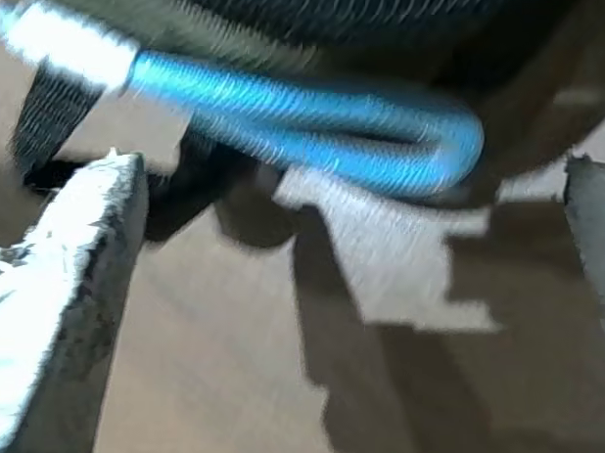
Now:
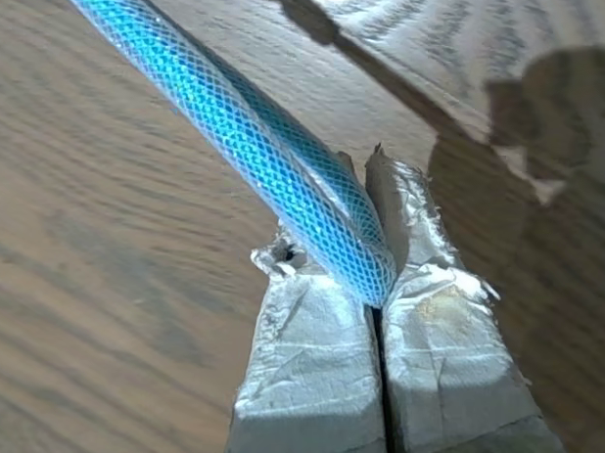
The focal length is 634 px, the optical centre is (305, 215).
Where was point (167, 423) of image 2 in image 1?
out of view
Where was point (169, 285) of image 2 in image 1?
out of view
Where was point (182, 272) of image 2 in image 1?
out of view
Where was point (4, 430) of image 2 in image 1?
out of view
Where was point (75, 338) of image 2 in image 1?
out of view
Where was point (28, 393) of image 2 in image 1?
out of view
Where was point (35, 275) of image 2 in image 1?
out of view
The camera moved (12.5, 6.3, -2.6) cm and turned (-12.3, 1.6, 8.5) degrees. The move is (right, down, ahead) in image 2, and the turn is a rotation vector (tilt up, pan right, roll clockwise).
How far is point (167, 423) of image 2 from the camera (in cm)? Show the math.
In image 1: out of view, so can't triangulate
Depth: about 31.2 cm
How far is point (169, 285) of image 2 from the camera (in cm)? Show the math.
In image 1: out of view, so can't triangulate
Depth: about 28.7 cm
